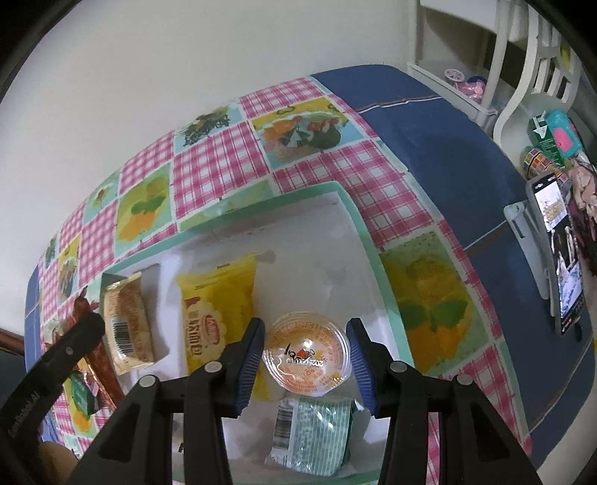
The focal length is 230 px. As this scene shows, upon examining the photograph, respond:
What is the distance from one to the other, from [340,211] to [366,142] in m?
0.11

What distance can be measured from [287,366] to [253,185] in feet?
0.62

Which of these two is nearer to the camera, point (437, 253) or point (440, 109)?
point (437, 253)

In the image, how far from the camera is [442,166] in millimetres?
207

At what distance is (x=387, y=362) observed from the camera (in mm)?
80

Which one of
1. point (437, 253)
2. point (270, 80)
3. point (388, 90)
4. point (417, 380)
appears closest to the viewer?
point (417, 380)

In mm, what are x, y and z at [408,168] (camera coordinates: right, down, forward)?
(113, -100, 212)

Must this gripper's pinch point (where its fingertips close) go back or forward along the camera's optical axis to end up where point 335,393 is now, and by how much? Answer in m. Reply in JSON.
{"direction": "forward", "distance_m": 0.020}

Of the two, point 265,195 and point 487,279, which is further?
point 265,195

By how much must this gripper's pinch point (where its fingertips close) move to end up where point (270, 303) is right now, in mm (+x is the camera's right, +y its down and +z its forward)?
(-27, -3, 55)

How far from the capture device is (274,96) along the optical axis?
292 mm

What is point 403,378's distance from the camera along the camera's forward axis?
0.221ft

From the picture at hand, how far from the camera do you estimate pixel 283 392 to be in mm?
154

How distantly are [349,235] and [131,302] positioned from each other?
225 mm

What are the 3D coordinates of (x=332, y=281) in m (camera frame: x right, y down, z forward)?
(0.023, 0.015, 0.181)

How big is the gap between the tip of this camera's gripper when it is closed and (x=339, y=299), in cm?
5.4

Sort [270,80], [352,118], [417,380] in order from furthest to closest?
[270,80] → [352,118] → [417,380]

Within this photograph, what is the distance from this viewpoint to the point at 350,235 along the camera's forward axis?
18.9 centimetres

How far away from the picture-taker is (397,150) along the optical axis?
0.22 m

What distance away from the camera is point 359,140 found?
9.21 inches

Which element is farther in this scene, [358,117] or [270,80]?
[270,80]

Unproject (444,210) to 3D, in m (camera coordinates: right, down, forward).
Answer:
(0.138, -0.050, 0.189)

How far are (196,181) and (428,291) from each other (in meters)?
0.28

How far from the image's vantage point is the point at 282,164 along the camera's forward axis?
237 mm

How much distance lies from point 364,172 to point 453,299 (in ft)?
0.49

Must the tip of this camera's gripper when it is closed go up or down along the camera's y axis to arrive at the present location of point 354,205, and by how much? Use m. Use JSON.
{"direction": "up", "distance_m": 0.081}

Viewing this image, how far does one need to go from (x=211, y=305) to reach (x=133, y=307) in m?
0.12
